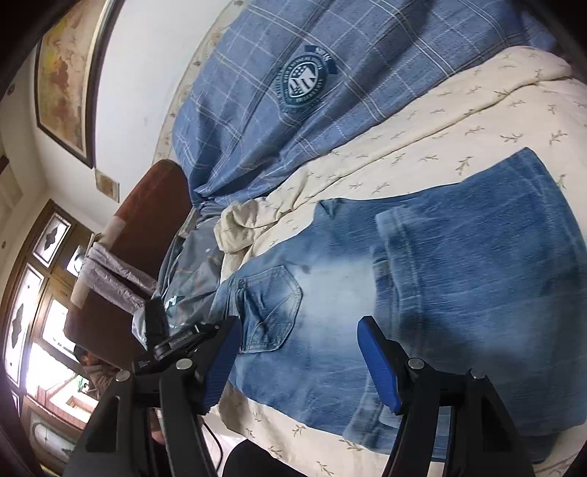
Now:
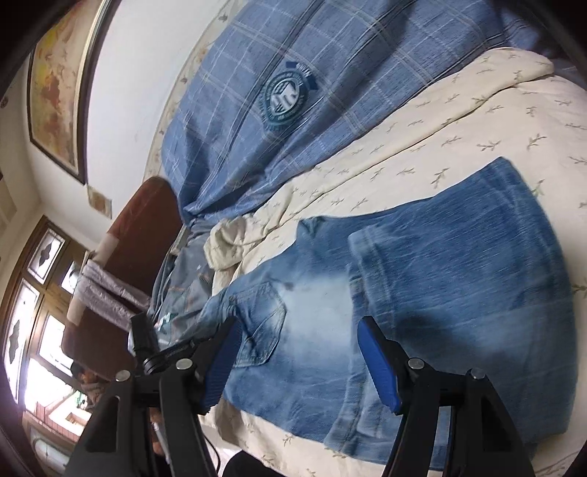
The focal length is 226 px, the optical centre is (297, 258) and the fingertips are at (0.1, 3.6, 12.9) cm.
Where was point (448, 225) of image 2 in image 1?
[477, 209]
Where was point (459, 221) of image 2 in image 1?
[489, 205]
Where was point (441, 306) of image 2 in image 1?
[468, 291]
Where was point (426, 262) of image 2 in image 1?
[455, 245]
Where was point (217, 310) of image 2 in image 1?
[226, 295]
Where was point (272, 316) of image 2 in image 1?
[287, 300]
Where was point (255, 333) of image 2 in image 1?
[267, 318]
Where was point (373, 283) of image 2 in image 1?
[400, 265]
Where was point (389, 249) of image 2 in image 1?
[418, 230]
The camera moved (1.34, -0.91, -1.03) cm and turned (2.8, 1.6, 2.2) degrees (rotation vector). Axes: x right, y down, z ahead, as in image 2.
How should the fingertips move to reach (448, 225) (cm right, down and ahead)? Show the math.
In image 1: (477, 209)
Lens distortion: too large to triangulate
Depth ≈ 12.5 cm
Right of the camera ≈ 10.0 cm
Down from the camera ≈ -2.2 cm
From the fingertips = (right, down, depth) - fingertips = (10.0, -2.2, 12.5) - (0.1, 3.6, 12.9) = (9.9, -5.8, -0.4) cm
Between the fingers? no
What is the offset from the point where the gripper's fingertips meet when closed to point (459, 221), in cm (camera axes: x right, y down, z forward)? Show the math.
In image 1: (489, 205)
Lens distortion: too large to triangulate
Depth ≈ 11.8 cm
Right of the camera ≈ 10.6 cm
Down from the camera ≈ -2.4 cm
From the fingertips = (right, down, depth) - fingertips = (10.6, -2.4, 11.8) - (0.1, 3.6, 12.9) = (10.5, -6.0, -1.1) cm
Between the fingers? no
